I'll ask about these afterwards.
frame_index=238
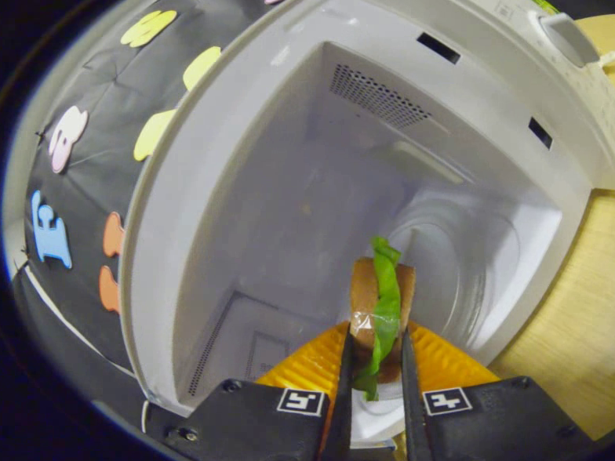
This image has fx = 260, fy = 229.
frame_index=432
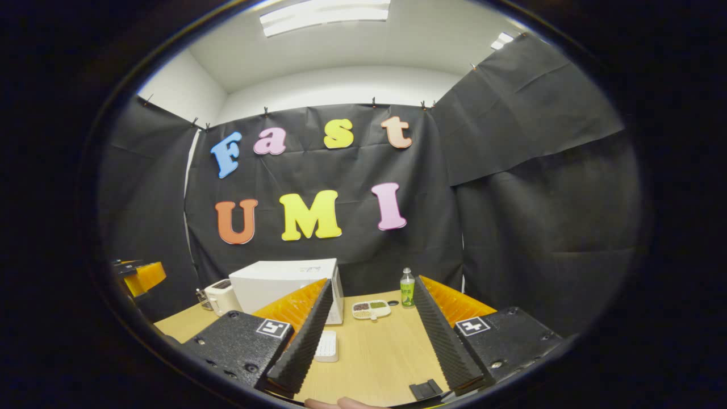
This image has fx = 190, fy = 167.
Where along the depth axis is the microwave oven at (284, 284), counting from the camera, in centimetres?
roughly 54.0 centimeters
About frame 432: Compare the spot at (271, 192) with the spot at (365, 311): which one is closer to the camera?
the spot at (365, 311)
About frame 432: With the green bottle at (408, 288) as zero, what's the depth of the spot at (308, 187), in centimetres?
roughly 34.7 centimeters
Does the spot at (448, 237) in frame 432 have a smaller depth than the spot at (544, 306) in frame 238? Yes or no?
no
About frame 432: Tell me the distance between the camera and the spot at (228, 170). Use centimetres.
roughly 86.9 centimeters
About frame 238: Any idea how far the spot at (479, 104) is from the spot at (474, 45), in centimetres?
roughly 3.8 centimeters
